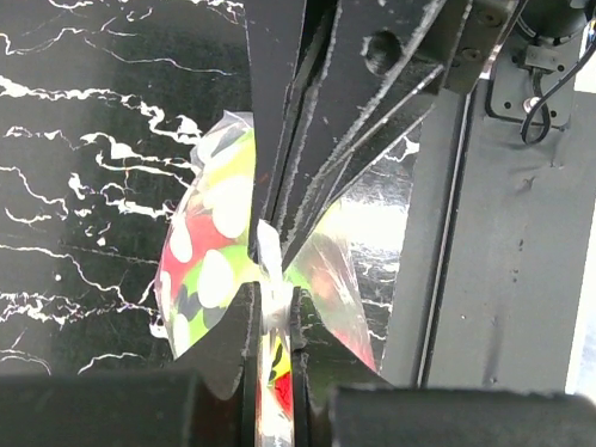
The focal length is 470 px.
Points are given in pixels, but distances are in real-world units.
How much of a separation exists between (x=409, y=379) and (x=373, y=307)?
0.231ft

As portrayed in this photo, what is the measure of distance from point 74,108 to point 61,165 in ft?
0.168

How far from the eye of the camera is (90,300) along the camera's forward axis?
0.393 meters

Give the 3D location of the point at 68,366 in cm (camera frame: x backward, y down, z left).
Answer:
(-39.1, 12.3, 19.8)

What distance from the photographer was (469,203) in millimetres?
409

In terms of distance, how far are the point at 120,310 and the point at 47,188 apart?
0.403ft

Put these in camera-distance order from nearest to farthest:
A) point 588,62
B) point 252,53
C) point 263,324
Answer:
point 252,53, point 263,324, point 588,62

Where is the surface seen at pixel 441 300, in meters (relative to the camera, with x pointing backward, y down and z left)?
(-0.403, 0.067, -0.124)

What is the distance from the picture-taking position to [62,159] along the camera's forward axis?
39.7 centimetres

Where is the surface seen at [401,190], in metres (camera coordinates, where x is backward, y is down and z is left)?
(-0.408, -0.028, -0.090)

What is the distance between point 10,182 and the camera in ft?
1.295

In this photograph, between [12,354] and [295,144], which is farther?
[12,354]

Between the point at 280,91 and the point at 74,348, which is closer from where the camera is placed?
the point at 280,91

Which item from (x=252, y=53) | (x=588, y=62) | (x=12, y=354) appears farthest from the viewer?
(x=588, y=62)

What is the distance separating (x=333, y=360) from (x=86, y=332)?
364mm

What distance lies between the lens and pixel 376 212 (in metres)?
0.406

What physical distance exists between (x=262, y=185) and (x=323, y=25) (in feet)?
0.152

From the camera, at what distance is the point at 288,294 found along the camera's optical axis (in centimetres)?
13.9

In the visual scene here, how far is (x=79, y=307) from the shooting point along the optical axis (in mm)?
393

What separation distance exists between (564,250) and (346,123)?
37.3 cm

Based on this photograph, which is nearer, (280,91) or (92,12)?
(280,91)

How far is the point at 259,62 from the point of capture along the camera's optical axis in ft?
0.366

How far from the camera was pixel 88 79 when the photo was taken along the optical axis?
1.315ft
